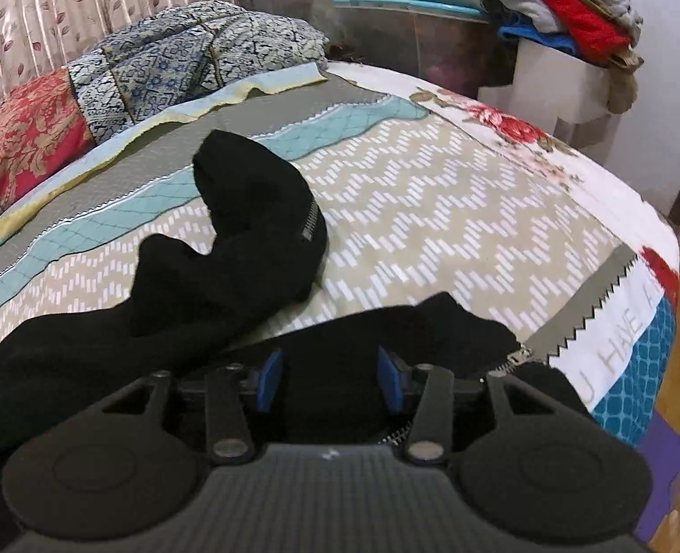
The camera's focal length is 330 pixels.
Guess how far the patterned bedspread at (447, 211) is from the lens. A rough figure will do.
9 inches
Is the silver zipper at (310, 224) in excess of 3.8 inches from the lens? (yes/no)
yes
Which is farther out, the point at (203, 291) or the blue patterned quilt at (192, 56)?
the blue patterned quilt at (192, 56)
If I'm looking through this camera, how far away is the point at (549, 209)? A rough figure will do.
9 inches
What is the distance between the blue patterned quilt at (192, 56) and the silver zipper at (310, 224), measured point to point? A rough figure will do.
22 inches
dist the patterned bedspread at (447, 211) to the point at (478, 214)? A rough figure will do.
1 inch
